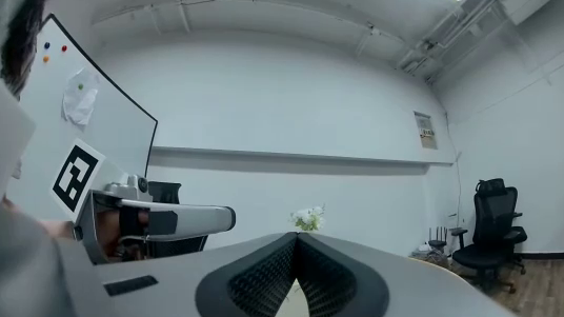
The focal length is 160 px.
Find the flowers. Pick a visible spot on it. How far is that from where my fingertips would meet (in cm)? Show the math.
Where the fingertips would meet: pixel (292, 231), depth: about 10.7 cm
Flowers: pixel (307, 217), depth: about 65.4 cm
Forward = object depth - fingertip depth = 65.4 - 10.7 = 54.7 cm
Right of the fingertips: about 3.1 cm
Down from the fingertips: about 20.6 cm
Total distance = sqrt(forward^2 + right^2 + down^2) = sqrt(54.7^2 + 3.1^2 + 20.6^2) = 58.5 cm
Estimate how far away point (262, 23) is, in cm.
161.4
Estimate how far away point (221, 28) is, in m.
1.590
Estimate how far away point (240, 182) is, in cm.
132.1
